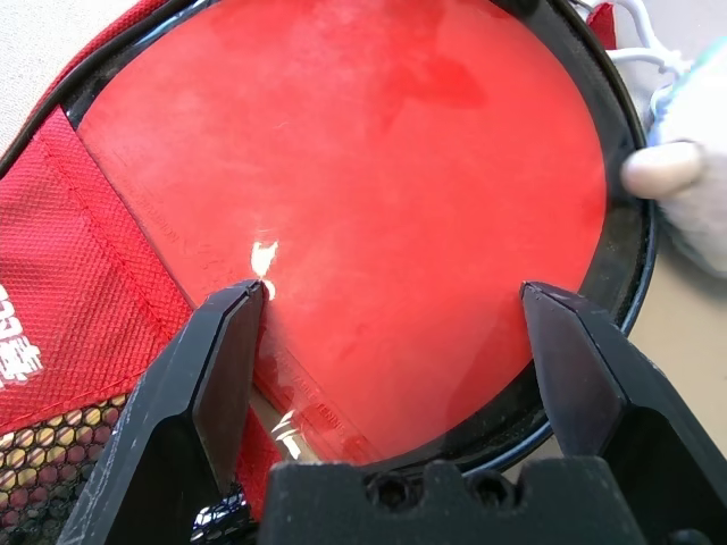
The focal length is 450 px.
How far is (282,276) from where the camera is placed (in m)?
0.118

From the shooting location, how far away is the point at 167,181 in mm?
123

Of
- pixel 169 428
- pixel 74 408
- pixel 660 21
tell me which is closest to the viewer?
pixel 169 428

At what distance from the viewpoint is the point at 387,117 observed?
13.2 cm

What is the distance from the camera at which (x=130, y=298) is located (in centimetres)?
11.2

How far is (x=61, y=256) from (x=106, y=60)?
62 millimetres

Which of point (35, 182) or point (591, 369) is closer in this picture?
point (591, 369)

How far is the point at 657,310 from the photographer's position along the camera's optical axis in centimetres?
12.6

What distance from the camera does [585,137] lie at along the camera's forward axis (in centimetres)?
13.7

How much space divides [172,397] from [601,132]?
0.459ft

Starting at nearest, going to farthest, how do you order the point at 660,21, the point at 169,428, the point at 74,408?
the point at 169,428
the point at 74,408
the point at 660,21

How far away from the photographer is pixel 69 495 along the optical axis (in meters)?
0.097

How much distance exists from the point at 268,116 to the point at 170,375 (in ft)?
0.269

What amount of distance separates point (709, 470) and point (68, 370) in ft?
0.411

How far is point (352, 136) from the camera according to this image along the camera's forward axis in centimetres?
13.0

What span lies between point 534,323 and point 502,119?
0.211ft

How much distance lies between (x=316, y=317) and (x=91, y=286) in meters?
0.056

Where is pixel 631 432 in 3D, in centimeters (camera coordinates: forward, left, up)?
(7.4, -4.6, -2.7)

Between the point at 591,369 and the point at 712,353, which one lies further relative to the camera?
the point at 712,353

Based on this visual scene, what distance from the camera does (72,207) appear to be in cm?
11.7

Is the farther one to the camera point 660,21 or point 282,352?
point 660,21

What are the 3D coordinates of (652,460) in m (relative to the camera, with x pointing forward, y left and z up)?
(0.072, -0.048, -0.031)

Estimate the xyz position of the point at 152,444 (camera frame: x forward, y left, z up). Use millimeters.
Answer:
(67, 31, -26)
